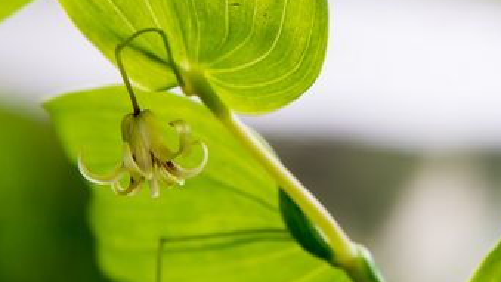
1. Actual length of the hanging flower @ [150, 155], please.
That's around 0.5 inches.
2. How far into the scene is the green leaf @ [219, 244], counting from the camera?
I'd estimate 8.6 inches.
